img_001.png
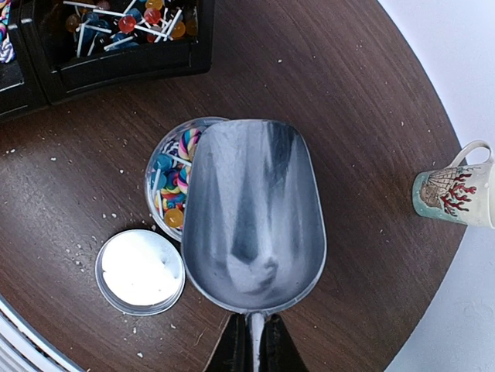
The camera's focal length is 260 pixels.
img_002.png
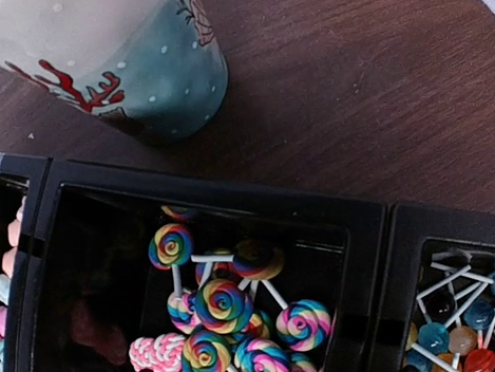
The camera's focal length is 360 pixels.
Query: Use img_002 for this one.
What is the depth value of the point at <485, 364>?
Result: ~11.5 centimetres.
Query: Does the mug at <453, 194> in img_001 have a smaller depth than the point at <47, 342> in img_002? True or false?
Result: False.
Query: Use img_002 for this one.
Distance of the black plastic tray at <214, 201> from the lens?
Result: ~10.4 centimetres.
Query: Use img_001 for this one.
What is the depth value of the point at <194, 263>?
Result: ~10.1 centimetres.
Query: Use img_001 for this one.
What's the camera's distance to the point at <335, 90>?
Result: ~31.5 centimetres.
